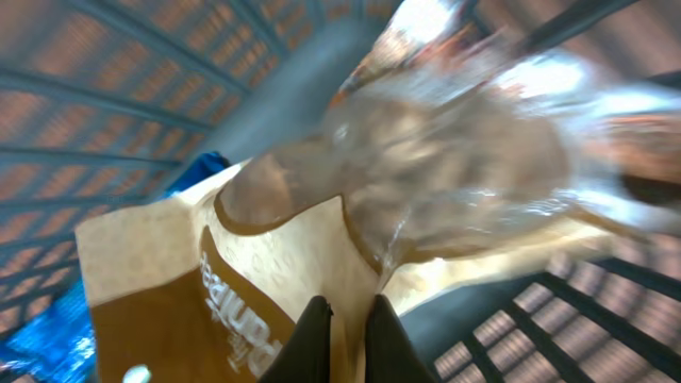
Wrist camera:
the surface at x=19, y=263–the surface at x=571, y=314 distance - 32.8 cm.
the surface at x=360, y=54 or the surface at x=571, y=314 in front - The surface at x=571, y=314.
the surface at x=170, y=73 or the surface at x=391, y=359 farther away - The surface at x=170, y=73.
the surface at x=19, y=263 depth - 20.6 cm.
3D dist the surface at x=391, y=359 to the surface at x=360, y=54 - 23.1 cm.
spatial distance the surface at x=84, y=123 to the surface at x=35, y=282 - 15.7 cm.
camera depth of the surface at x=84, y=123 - 15.3 cm.
